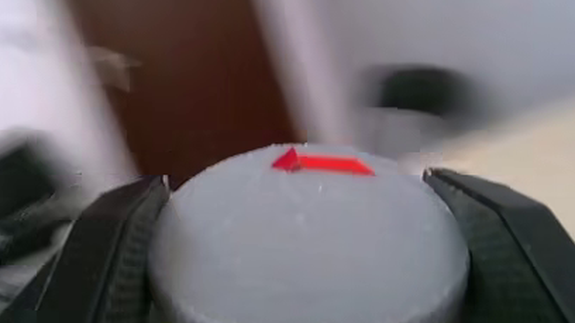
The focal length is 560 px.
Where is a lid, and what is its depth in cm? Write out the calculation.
Location: (307, 267)
Edge pixels: (148, 259), (466, 286)
Apparent span = √((466 − 148)² + (286 − 259)²) = 319 px
Real span ≈ 4.6 cm
Depth = focal length × real span / apparent span = 560 × 4.6 / 319 = 8.1 cm
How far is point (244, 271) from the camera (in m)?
0.080
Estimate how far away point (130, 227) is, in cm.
7.8
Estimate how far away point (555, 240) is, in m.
0.070
